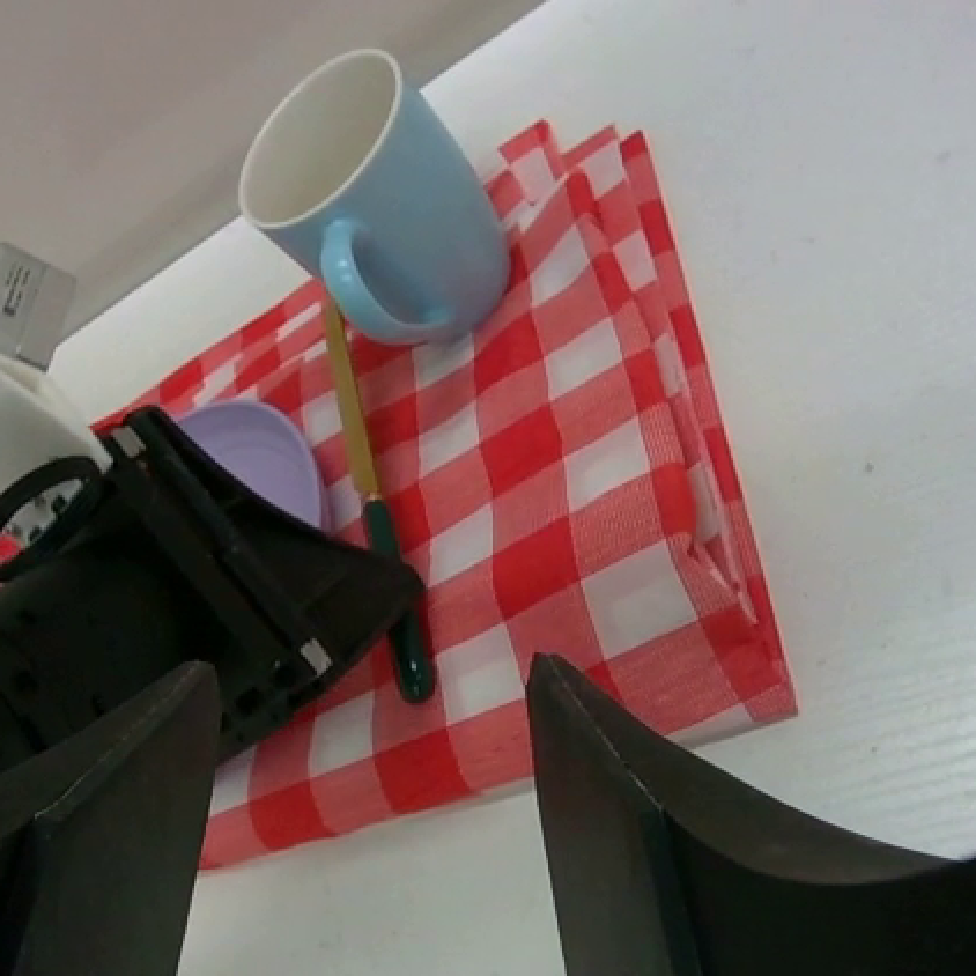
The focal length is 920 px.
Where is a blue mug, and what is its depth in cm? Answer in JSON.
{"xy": [357, 179], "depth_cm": 32.3}
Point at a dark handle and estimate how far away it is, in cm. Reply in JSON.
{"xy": [408, 637], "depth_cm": 33.7}
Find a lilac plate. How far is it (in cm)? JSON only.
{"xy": [248, 438], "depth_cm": 45.5}
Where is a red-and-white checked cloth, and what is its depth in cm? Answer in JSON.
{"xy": [563, 486], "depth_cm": 32.4}
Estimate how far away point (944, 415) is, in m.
0.277
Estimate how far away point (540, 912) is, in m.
0.297
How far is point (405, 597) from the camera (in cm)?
32.3
